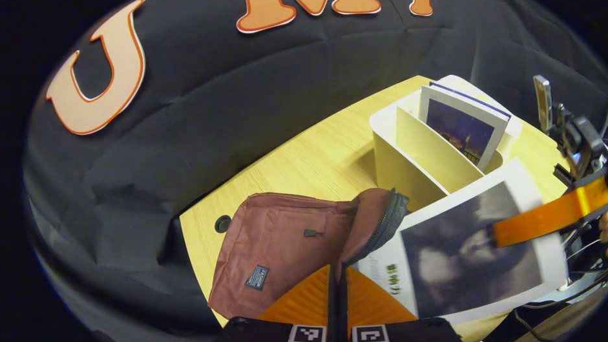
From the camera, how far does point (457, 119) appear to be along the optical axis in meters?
0.281

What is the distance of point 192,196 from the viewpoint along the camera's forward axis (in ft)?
1.855

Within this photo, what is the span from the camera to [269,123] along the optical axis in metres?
0.545

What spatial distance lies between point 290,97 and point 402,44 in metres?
0.472

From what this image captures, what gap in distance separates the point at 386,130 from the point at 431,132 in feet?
0.299

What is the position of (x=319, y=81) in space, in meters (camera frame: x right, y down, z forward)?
(0.035, -0.279, 0.521)

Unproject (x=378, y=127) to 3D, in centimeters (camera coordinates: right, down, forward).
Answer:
(13.8, -9.6, 36.1)

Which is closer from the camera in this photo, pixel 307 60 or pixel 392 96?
pixel 307 60

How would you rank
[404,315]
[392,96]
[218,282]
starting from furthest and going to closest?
1. [392,96]
2. [218,282]
3. [404,315]

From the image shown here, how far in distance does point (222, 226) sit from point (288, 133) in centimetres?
36.5

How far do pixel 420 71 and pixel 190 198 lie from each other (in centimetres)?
108.2

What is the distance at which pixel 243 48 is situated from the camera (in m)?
0.341

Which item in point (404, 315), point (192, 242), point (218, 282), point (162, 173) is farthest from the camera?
point (192, 242)

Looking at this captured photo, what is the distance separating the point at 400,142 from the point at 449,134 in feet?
0.394

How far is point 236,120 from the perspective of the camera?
474 mm

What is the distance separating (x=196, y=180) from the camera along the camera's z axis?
533 mm

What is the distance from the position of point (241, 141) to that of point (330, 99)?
304 mm

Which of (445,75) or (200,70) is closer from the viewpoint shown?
(200,70)

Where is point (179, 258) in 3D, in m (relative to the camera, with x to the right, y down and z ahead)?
(-0.398, 0.293, 0.504)

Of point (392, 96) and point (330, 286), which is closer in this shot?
point (330, 286)

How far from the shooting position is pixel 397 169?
1.170 ft

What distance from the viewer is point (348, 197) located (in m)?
0.479

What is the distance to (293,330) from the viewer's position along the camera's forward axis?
2.33 inches
